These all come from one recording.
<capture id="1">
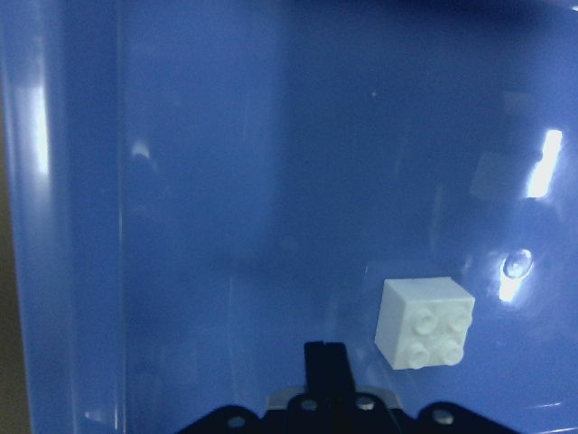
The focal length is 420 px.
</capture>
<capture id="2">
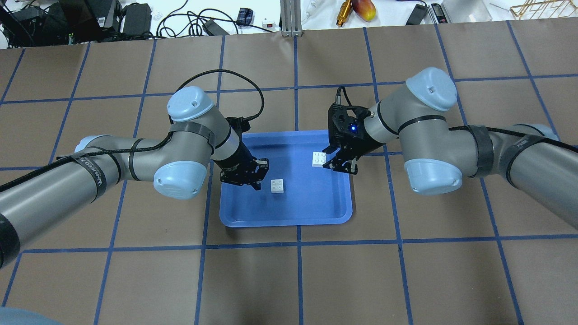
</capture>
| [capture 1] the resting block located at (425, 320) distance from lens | 6.6 inches |
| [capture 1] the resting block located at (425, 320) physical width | 1.5 inches |
